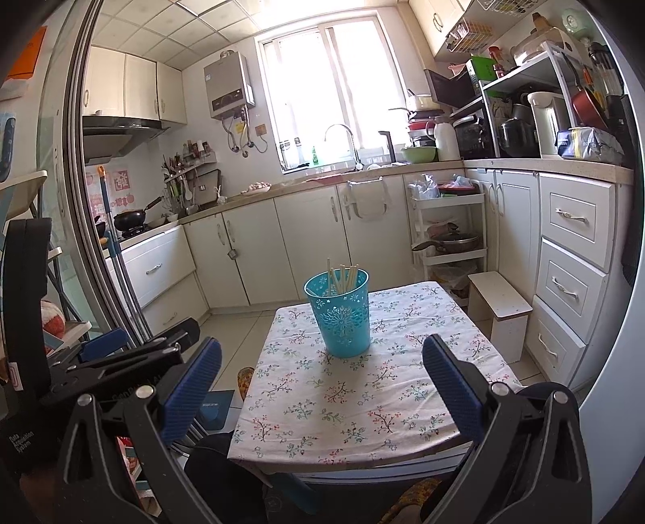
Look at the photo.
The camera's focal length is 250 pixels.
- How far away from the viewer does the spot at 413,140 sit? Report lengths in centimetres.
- The camera is 146.4 cm from the spot at 413,140.
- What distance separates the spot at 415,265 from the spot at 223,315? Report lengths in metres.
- About 1.382 m.
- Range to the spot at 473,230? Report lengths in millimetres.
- Close to 1171 mm.
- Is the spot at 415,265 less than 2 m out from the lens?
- Yep.
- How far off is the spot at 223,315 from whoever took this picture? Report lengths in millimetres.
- 1739 mm or so.
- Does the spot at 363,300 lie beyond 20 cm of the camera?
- Yep.
